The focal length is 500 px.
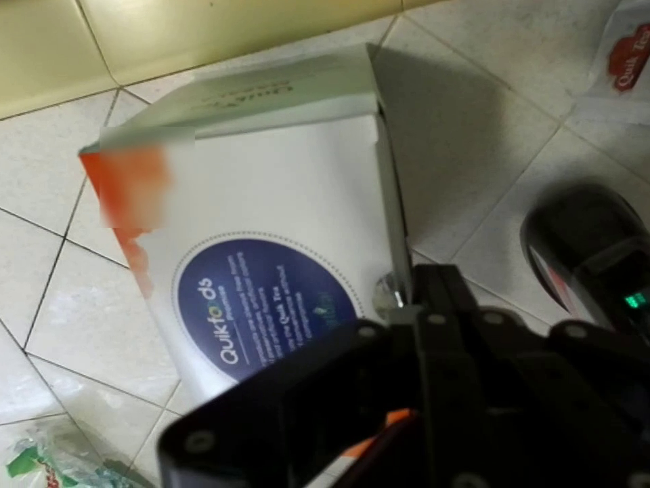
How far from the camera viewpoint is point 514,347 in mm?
112

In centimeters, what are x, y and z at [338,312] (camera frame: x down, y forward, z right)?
(2.5, 17.8, 0.5)

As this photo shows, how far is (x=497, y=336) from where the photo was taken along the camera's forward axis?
0.388 ft

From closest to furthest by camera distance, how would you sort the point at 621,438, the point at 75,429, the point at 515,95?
the point at 621,438
the point at 515,95
the point at 75,429

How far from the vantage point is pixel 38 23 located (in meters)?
0.26

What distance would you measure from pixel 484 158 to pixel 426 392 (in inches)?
8.62

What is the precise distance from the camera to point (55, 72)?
267 millimetres

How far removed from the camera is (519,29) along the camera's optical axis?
9.81 inches

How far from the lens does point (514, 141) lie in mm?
277

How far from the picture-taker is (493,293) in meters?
0.33

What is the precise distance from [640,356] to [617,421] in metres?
0.03

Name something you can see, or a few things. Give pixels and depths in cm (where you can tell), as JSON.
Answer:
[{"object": "clear wrapper", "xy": [65, 460]}, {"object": "tiled counter", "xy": [102, 305], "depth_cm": 34.6}]

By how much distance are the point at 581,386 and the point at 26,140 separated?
30.7 cm

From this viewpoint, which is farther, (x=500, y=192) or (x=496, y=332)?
(x=500, y=192)

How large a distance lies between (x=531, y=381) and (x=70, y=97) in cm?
27.4

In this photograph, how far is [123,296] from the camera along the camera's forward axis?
13.45 inches

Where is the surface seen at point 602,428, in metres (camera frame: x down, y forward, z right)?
(0.030, 0.079, 0.045)

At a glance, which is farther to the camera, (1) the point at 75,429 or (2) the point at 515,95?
(1) the point at 75,429
